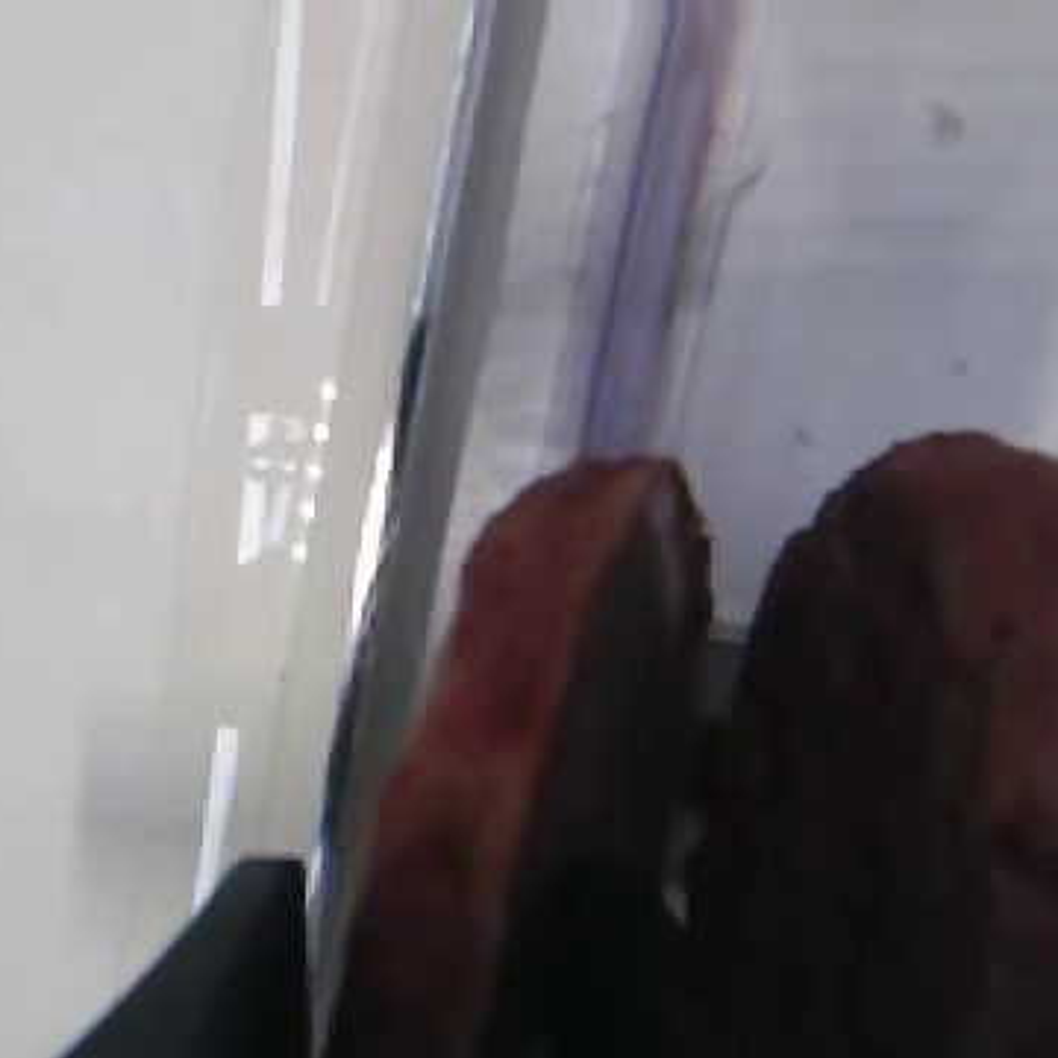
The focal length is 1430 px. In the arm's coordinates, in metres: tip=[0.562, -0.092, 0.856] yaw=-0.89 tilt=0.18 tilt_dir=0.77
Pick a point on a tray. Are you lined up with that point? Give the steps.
Tray: at (286, 486)
Going straight down, the gripper lands at: (429, 954)
Error right in the picture ~ -0.019 m
Error up in the picture ~ 0.035 m
Picture right, in the arm's axes = (cos(yaw), sin(yaw)) = (cos(-0.89), sin(-0.89)) = (0.629, -0.777)
Picture up, in the arm's axes = (-sin(yaw), cos(yaw)) = (0.777, 0.629)
Move = error right * picture right + error up * picture up = -0.019 * (0.629, -0.777) + 0.035 * (0.777, 0.629) = (0.015, 0.037) m
New position = tip + move = (0.562, -0.092) + (0.015, 0.037) = (0.577, -0.055) m
Distance to move = sqrt(0.015**2 + 0.037**2) = 0.040 m
Lined up (within 0.02 m)? 0.040 >= 0.02, so no
